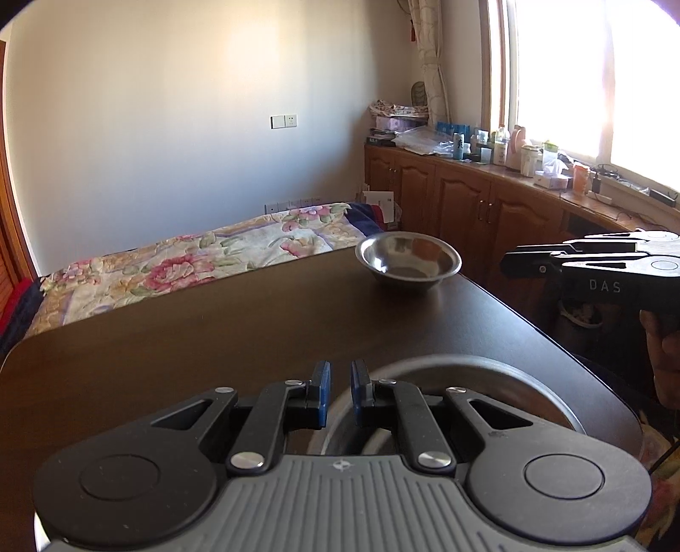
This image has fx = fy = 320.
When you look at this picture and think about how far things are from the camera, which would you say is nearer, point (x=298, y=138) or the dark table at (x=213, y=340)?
The dark table at (x=213, y=340)

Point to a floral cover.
(x=191, y=263)

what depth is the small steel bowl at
43.8 centimeters

